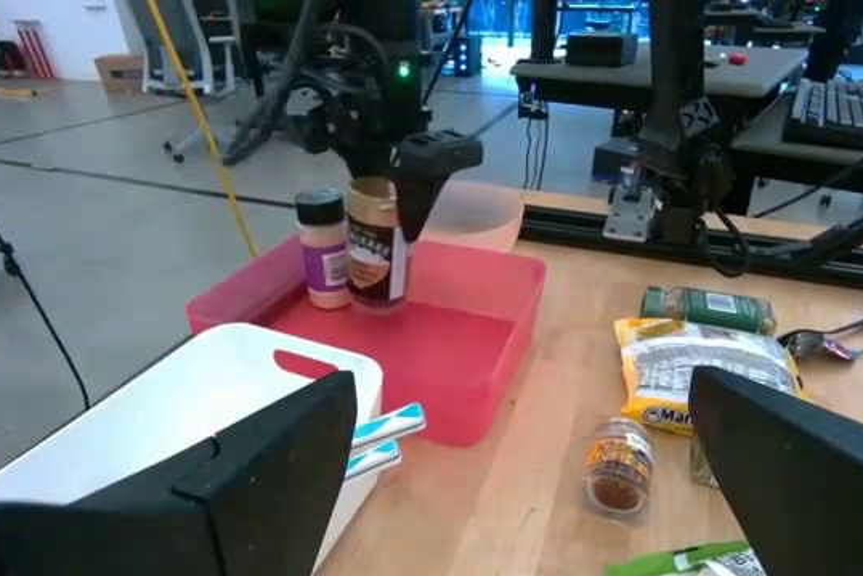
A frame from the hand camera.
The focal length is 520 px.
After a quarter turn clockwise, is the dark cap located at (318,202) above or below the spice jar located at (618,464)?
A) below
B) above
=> B) above
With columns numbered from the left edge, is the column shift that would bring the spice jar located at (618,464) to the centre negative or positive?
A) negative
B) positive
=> A) negative
